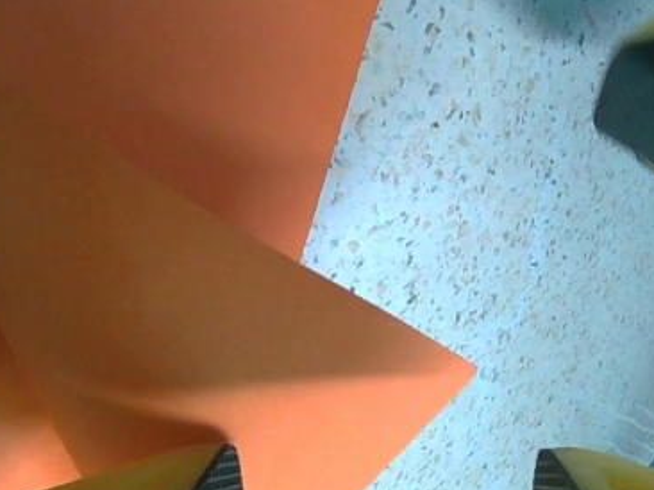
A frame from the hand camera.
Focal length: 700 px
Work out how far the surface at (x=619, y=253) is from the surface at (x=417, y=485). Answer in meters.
0.134m
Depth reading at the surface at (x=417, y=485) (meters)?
0.204m
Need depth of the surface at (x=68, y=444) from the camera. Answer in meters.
0.103m
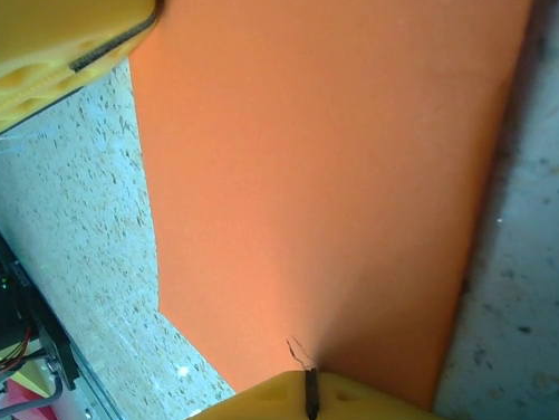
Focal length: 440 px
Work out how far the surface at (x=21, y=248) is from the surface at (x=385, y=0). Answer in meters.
0.408m
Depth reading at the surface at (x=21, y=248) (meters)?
0.384m
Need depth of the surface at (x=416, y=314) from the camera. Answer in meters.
0.065m
